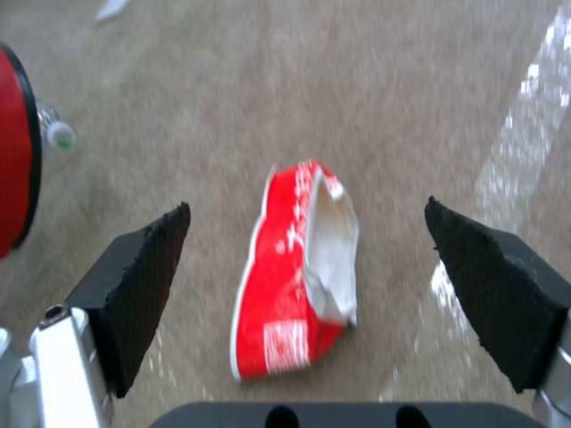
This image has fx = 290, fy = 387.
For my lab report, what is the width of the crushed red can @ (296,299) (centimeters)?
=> 9.8
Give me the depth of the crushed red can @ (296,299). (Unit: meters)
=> 0.224
